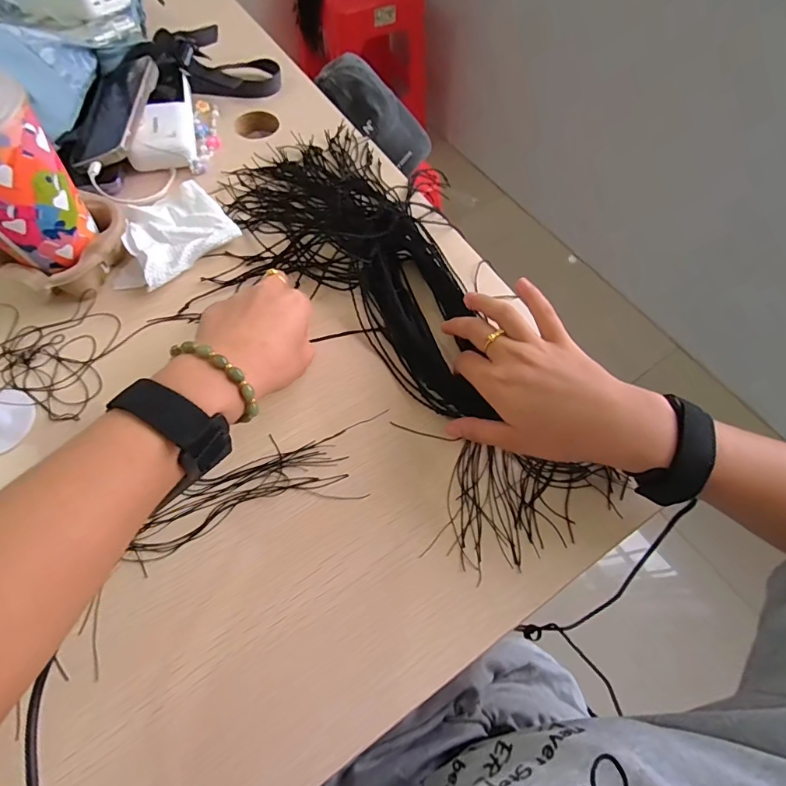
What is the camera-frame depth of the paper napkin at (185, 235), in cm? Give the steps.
Edges: (115, 286), (226, 214)
Actual span parallel to the image plane ~ 13.0 cm
Apparent span = sqrt((226 - 115)**2 + (286 - 214)**2) = 132 px
Focal length ~ 440 px
Depth = focal length * actual span / apparent span = 440 * 13.0 / 132 = 43.3 cm
